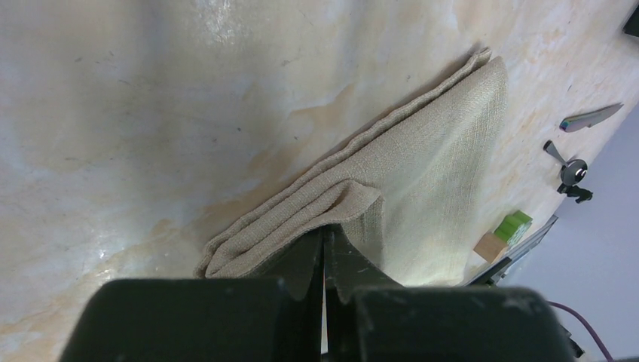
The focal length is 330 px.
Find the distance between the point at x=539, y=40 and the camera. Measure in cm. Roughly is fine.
Looks like 19 cm.
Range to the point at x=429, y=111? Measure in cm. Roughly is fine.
Close to 15 cm.
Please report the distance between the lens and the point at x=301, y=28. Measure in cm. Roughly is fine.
It's roughly 10 cm from the lens.
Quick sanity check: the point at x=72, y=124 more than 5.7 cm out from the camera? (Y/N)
Y
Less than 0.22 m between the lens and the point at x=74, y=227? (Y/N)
Y
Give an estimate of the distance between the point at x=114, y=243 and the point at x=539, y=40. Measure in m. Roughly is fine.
Straight line: 0.24 m.
